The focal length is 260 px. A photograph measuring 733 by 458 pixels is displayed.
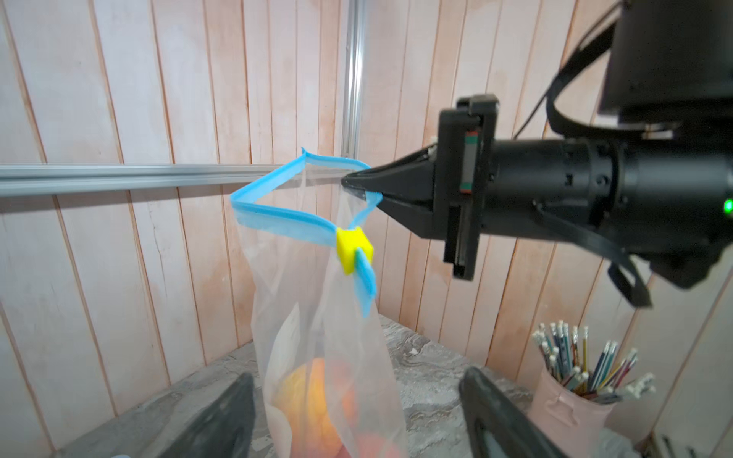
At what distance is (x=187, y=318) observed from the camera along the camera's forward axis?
1.571ft

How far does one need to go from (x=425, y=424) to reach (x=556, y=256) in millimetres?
384

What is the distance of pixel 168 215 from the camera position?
1.399 ft

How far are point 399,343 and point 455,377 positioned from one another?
13.9 centimetres

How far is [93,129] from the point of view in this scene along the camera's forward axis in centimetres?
33.7

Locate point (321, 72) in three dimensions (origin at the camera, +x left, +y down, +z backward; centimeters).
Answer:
(8.9, -35.3, -59.9)

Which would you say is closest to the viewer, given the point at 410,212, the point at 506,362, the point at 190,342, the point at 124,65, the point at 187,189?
the point at 410,212

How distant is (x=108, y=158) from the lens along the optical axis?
35.4 cm

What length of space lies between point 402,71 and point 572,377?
64.2cm

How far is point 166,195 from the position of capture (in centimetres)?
41.9

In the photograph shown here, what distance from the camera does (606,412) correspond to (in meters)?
0.370

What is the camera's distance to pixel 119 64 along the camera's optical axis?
1.129 feet

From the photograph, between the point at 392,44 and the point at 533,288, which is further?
the point at 392,44

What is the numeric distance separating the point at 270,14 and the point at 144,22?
214mm

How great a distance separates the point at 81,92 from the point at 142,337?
1.136 ft

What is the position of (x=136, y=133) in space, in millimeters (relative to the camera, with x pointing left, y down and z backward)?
(323, -137, -370)

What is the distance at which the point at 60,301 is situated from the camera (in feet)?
1.133

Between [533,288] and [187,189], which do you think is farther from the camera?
[533,288]

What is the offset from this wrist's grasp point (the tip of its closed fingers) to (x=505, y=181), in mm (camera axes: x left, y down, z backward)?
(-73, -75, -33)

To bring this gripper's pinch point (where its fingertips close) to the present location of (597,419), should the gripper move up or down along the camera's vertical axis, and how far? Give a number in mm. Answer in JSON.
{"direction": "down", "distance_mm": 202}

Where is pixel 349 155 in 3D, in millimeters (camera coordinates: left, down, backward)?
(27, -197, -686)

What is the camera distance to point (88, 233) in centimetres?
35.5

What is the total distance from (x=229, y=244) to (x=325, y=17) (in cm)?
51.6

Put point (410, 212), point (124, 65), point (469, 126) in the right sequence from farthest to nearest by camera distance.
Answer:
point (124, 65), point (410, 212), point (469, 126)

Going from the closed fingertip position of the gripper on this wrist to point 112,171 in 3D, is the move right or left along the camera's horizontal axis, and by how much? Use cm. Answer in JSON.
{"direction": "left", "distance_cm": 33.2}

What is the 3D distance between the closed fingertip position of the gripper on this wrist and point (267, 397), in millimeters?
97

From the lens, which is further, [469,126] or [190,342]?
[190,342]
